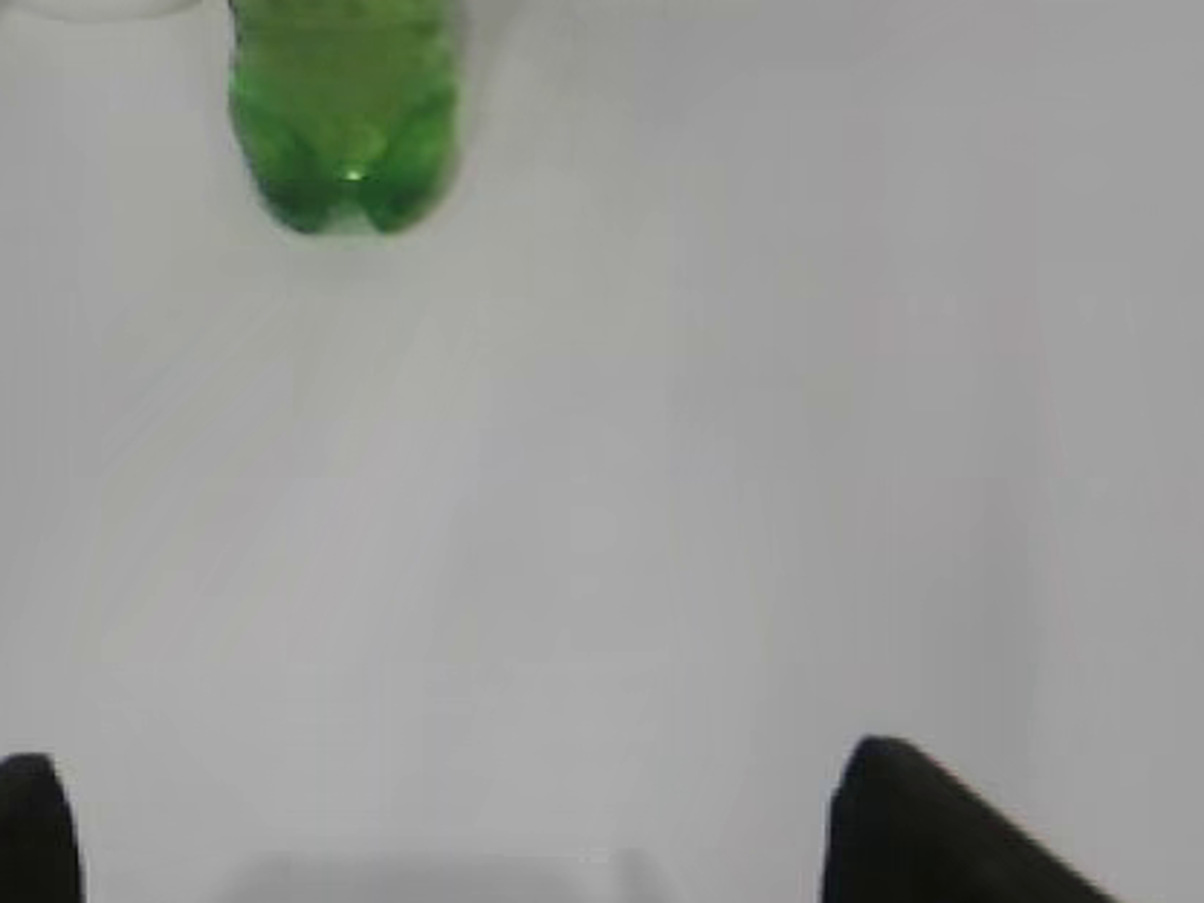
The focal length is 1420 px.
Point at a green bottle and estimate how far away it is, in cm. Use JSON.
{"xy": [345, 73], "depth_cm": 34.8}
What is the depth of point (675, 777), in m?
0.294
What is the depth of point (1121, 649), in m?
0.310
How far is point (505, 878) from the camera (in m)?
0.282
